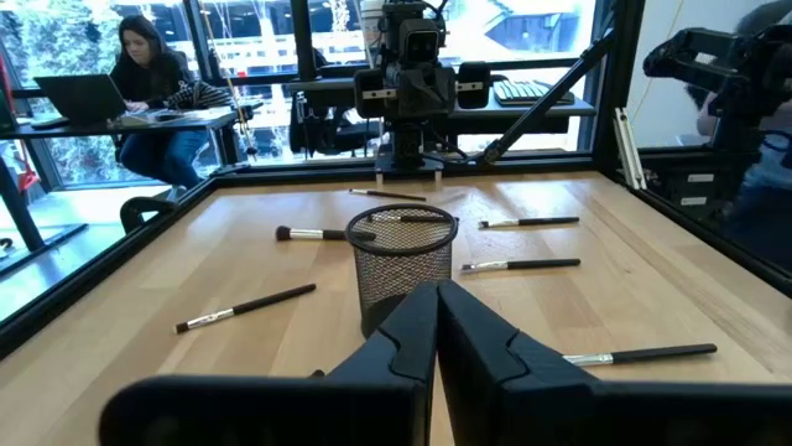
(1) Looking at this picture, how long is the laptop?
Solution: 0.37 m.
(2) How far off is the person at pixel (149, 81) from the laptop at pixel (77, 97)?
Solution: 0.64 m.
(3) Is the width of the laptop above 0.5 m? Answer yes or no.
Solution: No.
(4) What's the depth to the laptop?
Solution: 2.05 m.
